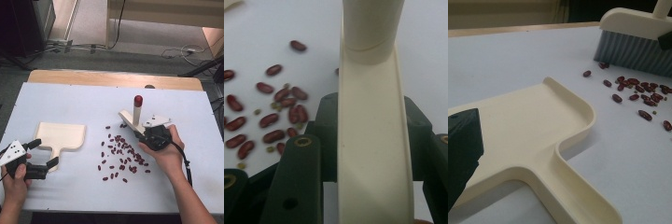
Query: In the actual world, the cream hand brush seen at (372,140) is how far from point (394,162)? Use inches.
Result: 0.4 inches.
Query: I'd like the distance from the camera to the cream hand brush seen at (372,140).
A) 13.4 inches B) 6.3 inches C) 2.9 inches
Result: C)
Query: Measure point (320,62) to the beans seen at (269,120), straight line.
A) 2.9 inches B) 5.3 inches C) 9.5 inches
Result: A)
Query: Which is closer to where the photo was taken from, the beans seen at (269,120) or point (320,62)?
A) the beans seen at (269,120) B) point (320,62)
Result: A)
